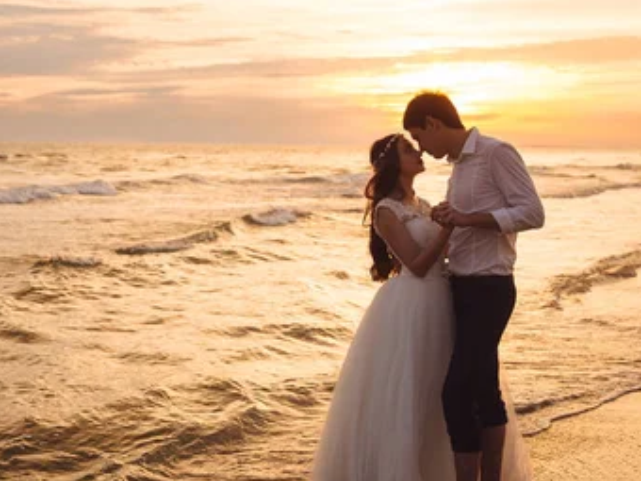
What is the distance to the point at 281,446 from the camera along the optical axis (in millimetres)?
7183

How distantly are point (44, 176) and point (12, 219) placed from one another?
2172 cm

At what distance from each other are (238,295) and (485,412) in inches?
345

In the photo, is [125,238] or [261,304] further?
[125,238]

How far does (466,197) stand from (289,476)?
8.08ft

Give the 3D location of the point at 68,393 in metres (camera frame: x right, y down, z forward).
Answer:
(-2.21, 1.34, 8.30)

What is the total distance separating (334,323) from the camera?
11837 mm

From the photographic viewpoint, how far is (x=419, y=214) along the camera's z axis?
5.31 m

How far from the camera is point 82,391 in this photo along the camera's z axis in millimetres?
8385

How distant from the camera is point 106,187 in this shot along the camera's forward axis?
1520 inches

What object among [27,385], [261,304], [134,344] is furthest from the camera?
[261,304]

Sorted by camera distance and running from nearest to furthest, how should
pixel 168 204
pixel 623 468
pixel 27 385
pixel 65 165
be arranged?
pixel 623 468 < pixel 27 385 < pixel 168 204 < pixel 65 165

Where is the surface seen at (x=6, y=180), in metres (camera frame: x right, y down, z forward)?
(-14.16, -2.72, 42.28)

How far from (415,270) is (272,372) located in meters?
4.43

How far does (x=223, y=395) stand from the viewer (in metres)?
8.39

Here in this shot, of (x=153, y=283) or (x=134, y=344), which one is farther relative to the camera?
(x=153, y=283)

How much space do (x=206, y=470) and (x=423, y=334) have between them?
2.21 metres

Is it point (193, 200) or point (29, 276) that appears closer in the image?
point (29, 276)

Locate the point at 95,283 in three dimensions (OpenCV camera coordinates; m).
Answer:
(-3.43, 0.66, 14.40)

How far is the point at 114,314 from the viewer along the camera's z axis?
12104 millimetres

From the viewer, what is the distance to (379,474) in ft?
16.9

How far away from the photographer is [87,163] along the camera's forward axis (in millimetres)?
66850

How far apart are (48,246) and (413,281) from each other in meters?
15.6
